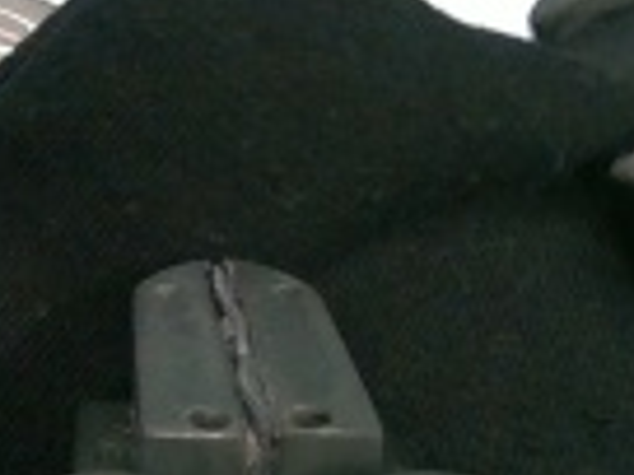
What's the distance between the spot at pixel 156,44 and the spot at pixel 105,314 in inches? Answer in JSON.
{"result_in": 1.1}
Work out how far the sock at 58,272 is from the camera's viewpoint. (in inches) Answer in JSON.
{"result_in": 3.8}
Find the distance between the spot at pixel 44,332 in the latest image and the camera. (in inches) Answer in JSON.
{"result_in": 3.8}
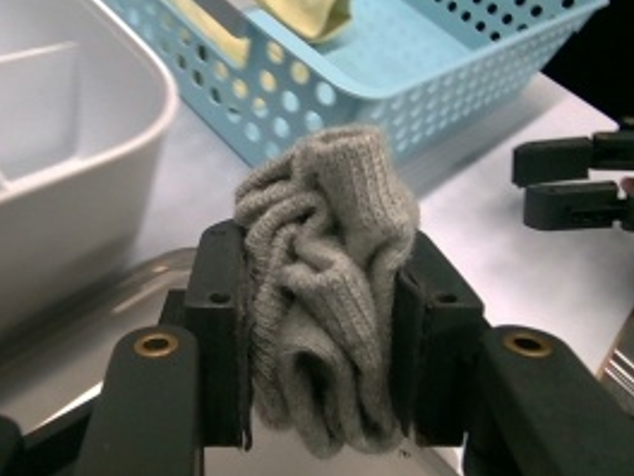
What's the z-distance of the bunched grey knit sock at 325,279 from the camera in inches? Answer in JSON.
{"result_in": 3.3}
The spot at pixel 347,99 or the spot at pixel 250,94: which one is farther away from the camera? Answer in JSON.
{"result": "spot at pixel 250,94"}
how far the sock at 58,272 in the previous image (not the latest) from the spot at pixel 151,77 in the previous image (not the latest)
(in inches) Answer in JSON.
{"result_in": 0.8}
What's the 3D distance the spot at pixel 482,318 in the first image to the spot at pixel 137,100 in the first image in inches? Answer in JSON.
{"result_in": 1.6}
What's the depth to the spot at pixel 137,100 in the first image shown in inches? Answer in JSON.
{"result_in": 3.9}
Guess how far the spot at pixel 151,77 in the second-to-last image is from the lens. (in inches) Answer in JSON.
{"result_in": 3.9}
